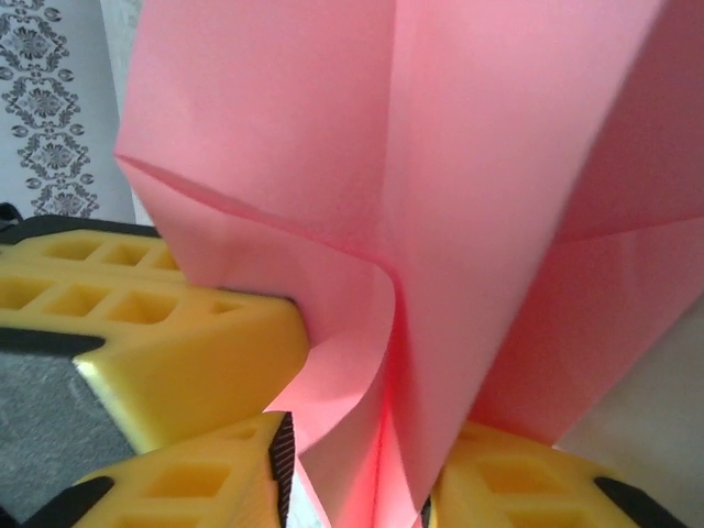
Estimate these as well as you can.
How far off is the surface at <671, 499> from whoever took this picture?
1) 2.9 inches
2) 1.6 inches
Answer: 1
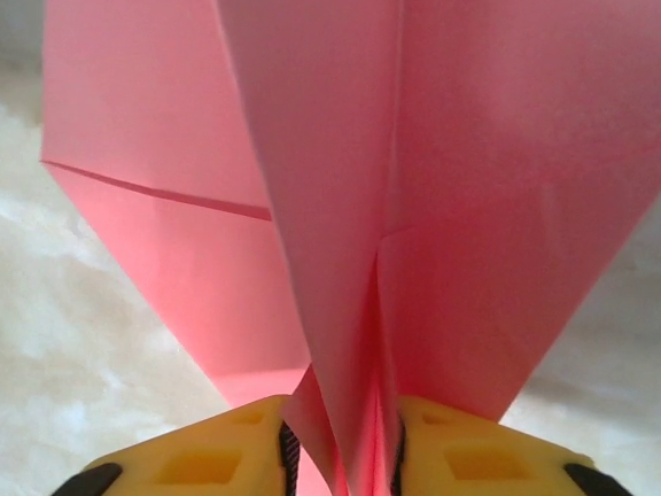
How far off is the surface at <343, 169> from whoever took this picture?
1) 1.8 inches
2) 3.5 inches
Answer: 2
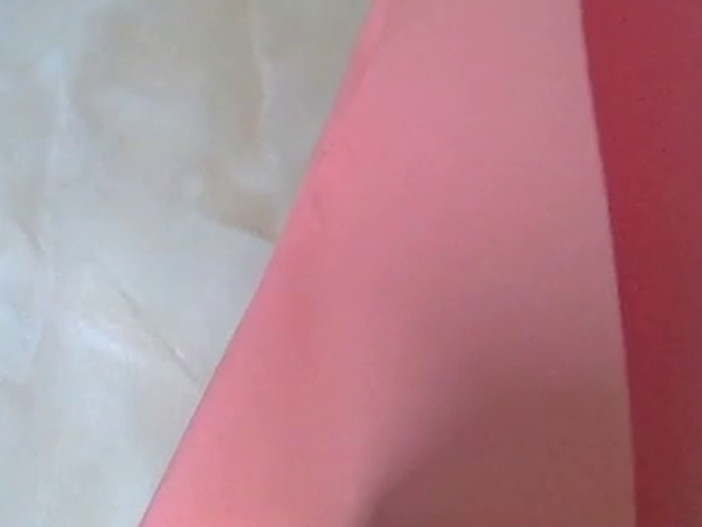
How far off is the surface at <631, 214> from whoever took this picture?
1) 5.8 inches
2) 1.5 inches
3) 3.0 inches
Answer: 3
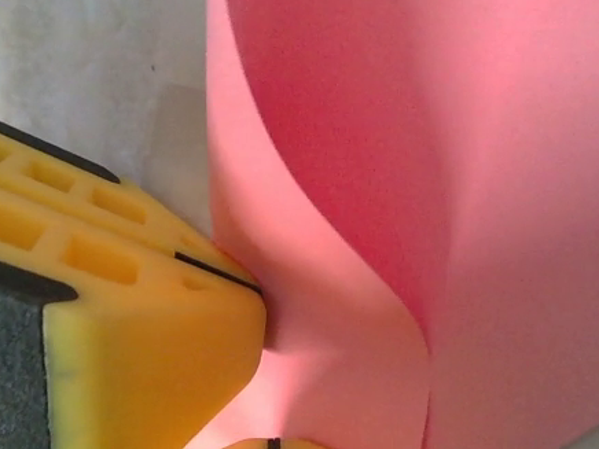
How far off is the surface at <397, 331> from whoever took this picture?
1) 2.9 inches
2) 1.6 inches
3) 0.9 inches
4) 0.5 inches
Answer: 1
